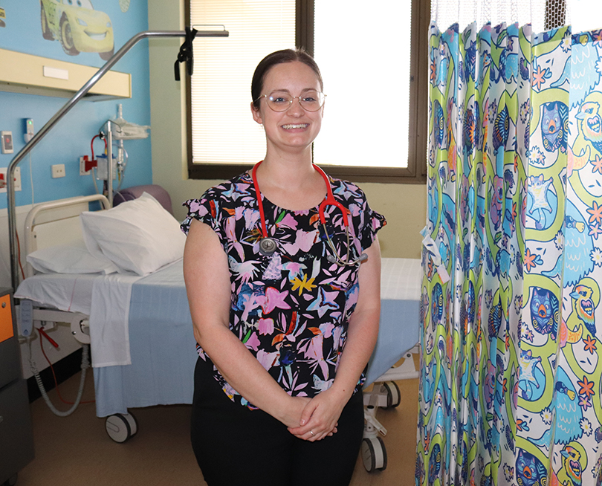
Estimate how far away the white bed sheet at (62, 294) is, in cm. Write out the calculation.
Edges: (17, 287), (91, 300)
Real size ≈ 32.2 cm
Size in pixels = √((91 − 17)² + (300 − 287)²) = 75 px
Focal length ≈ 580 px
Depth = focal length × real size ÷ size in pixels = 580 × 32.2 ÷ 75 = 249.0 cm
